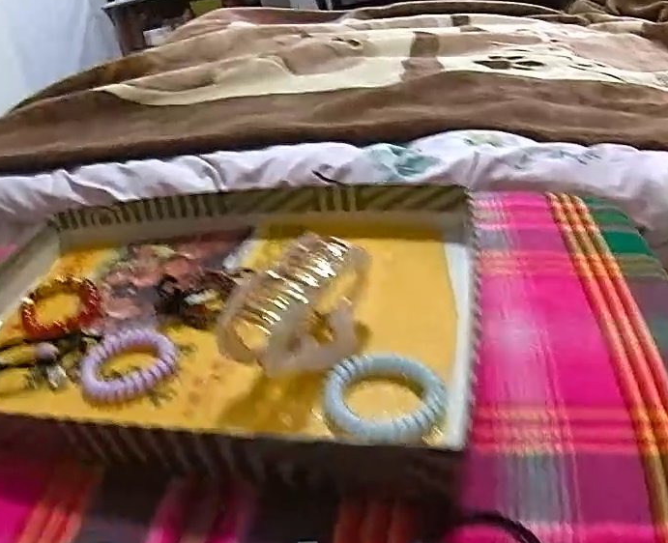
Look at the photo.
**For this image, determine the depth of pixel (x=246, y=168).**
716 mm

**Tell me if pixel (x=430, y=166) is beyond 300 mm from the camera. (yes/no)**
Yes

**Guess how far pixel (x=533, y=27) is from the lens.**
1514 mm

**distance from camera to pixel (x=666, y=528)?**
193 mm

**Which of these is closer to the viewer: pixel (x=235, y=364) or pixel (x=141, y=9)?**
Pixel (x=235, y=364)

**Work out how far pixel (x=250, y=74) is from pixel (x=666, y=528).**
1016 mm

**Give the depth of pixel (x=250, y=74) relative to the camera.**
1058 mm

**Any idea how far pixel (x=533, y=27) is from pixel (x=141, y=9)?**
1821 mm

